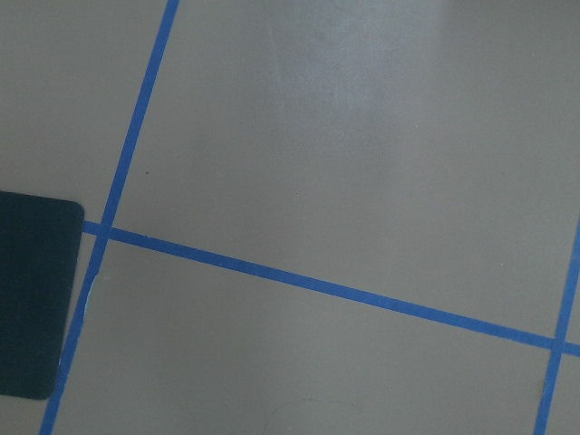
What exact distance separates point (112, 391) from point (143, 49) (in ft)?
0.957

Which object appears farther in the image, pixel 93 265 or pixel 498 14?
pixel 498 14

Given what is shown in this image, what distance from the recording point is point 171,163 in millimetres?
358

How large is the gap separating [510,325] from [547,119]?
0.188m

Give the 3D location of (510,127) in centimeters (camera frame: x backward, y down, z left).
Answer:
(-37.4, -7.9, -19.7)

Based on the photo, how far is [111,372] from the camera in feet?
1.136

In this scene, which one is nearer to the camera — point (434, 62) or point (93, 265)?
point (93, 265)

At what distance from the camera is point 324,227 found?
1.185ft

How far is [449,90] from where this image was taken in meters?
0.373

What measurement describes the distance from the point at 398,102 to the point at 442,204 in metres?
0.098

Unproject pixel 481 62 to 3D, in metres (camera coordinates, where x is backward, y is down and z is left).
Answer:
(-0.376, -0.139, -0.172)

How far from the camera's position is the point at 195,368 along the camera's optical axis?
350mm

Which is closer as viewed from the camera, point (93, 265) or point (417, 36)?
point (93, 265)

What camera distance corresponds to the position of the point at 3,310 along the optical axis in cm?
34.3

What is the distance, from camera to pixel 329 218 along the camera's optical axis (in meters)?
0.362

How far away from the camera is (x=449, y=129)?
371 mm

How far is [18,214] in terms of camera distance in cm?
34.8

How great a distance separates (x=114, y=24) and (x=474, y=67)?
0.320 metres

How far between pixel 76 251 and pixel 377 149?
27.0cm

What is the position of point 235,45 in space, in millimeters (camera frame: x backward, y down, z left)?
(-366, -149, 48)

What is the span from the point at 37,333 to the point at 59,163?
142 millimetres
